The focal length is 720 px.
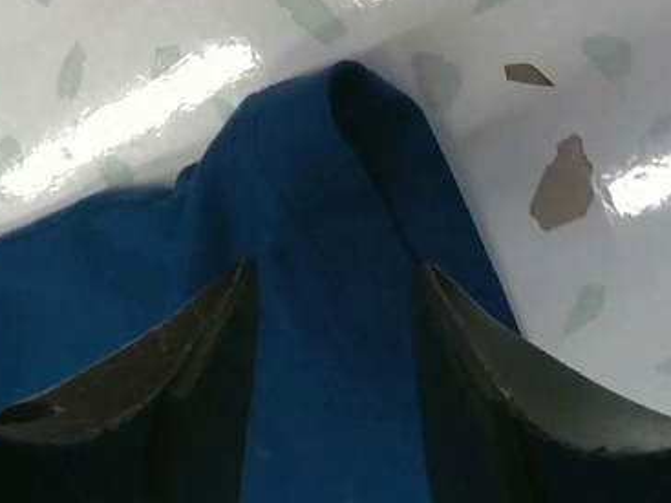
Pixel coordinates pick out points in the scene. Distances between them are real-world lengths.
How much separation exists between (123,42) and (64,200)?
48 millimetres

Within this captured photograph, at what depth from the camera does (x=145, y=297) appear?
0.20 metres

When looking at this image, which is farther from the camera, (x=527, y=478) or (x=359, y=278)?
(x=359, y=278)

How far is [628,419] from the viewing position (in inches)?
2.84

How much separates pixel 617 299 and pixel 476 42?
68 millimetres

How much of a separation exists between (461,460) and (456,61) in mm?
96

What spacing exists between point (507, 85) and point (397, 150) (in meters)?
0.03

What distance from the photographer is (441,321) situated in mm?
110

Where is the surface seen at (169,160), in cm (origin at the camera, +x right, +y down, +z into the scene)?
(-4.3, -2.4, 18.4)

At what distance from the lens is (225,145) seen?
0.542ft

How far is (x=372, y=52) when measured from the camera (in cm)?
16.1

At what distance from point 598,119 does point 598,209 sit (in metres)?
0.02

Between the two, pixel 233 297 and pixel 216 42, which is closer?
pixel 233 297

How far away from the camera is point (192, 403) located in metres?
0.08

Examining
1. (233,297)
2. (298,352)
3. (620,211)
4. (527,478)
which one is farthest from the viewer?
(298,352)

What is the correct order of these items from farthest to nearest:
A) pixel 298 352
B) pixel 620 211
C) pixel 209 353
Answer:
pixel 298 352, pixel 620 211, pixel 209 353

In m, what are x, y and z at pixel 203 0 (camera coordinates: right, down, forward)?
(-0.031, -0.059, 0.166)

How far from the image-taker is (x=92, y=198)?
0.636 ft

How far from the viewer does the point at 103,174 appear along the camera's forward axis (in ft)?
0.62

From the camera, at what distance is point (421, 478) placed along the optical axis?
0.20 m

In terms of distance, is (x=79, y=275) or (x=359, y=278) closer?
(x=359, y=278)

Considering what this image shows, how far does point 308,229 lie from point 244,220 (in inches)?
0.62

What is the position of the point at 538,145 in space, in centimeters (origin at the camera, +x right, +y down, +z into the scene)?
(4.5, -2.4, 16.0)
